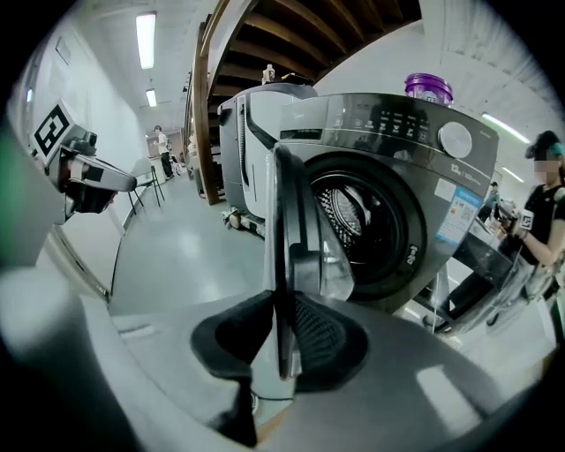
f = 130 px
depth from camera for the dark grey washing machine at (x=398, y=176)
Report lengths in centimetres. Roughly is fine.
Roughly 21 cm.

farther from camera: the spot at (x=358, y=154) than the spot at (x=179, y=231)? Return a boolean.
False

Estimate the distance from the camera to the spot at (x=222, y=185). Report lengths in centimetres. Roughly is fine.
Roughly 185 cm.

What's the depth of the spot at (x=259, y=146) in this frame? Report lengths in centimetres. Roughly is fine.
68 cm.

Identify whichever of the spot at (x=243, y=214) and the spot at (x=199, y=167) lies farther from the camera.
The spot at (x=199, y=167) is the farther one.

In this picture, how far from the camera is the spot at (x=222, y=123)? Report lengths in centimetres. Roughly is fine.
75 cm or so.

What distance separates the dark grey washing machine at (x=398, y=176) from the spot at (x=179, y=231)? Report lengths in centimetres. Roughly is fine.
That's roughly 166 cm.

